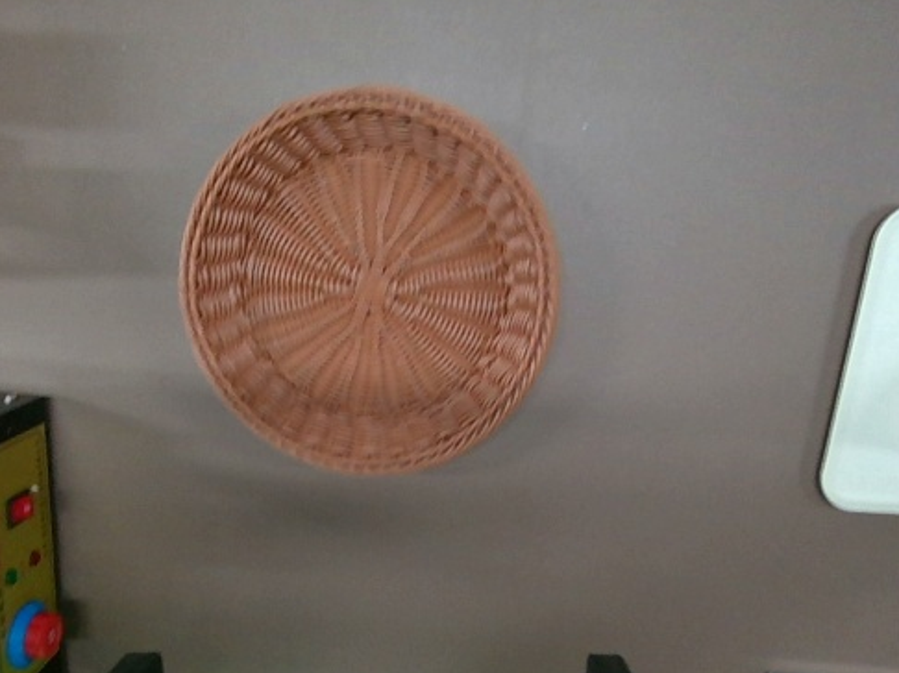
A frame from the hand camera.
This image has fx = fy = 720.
Query: What does the reddish-brown wicker basket measure across? Give it in mm.
Result: 289 millimeters
